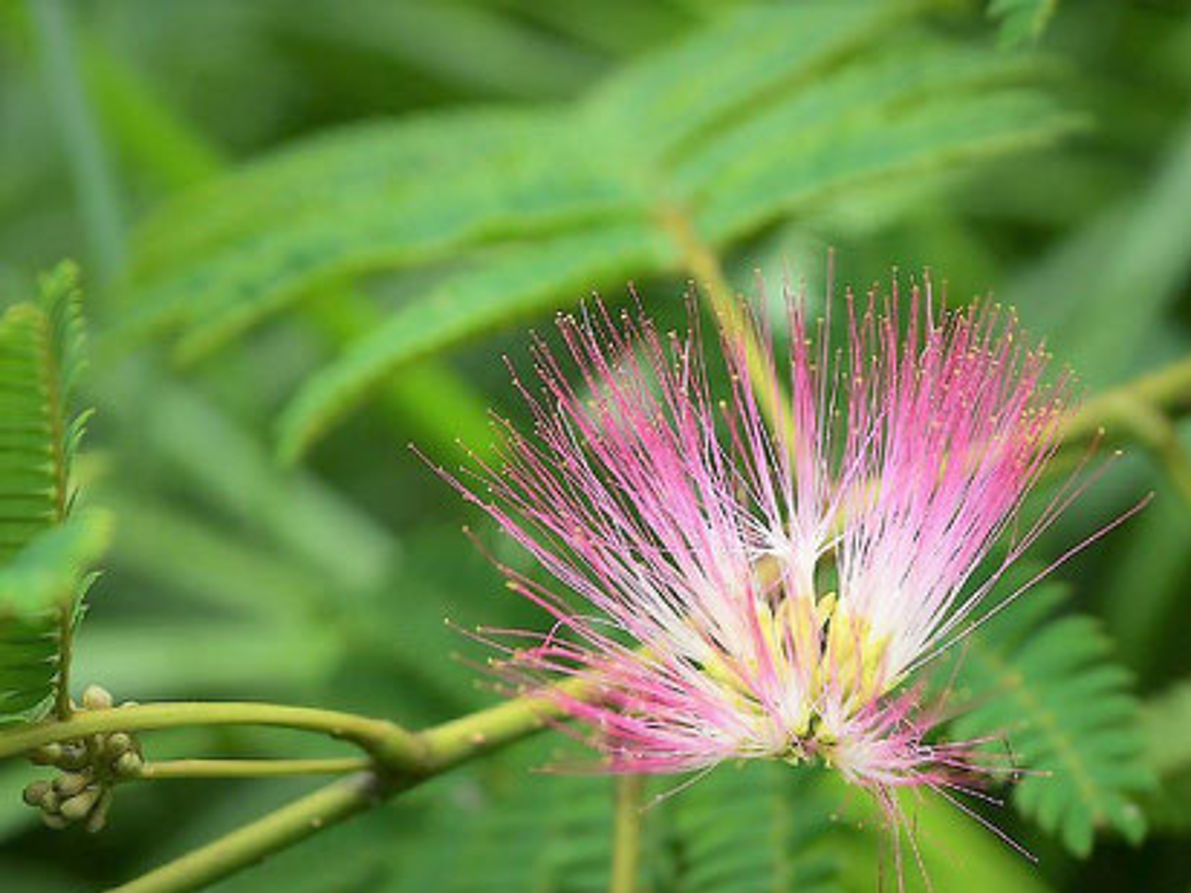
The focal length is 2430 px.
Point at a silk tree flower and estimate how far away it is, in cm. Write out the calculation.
Pixel: (773, 533)
Edge pixels: (478, 631), (1056, 440)
Size in the image = sqrt((1056 - 478)^2 + (631 - 440)^2) = 609 px
True size ≈ 4.7 cm
Distance = focal length * true size / size in the image = 2430 * 4.7 / 609 = 18.8 cm
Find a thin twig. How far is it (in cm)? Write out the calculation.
Pixel: (250, 767)
Edge pixels: (143, 770), (371, 764)
Size in the image = sqrt((371 - 143)^2 + (770 - 764)^2) = 228 px
True size ≈ 1.6 cm
Distance = focal length * true size / size in the image = 2430 * 1.6 / 228 = 17.1 cm
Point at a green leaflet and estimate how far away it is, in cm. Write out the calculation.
Pixel: (469, 316)
Edge pixels: (281, 414), (648, 226)
Size in the image = sqrt((648 - 281)^2 + (414 - 226)^2) = 412 px
True size ≈ 4.1 cm
Distance = focal length * true size / size in the image = 2430 * 4.1 / 412 = 24.2 cm
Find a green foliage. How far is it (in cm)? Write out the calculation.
Pixel: (1059, 718)
Edge pixels: (1007, 608), (1131, 839)
Size in the image = sqrt((1131 - 1007)^2 + (839 - 608)^2) = 262 px
True size ≈ 2.2 cm
Distance = focal length * true size / size in the image = 2430 * 2.2 / 262 = 20.4 cm
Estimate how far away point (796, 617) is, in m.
0.19
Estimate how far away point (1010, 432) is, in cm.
18.5
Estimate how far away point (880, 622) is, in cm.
18.9
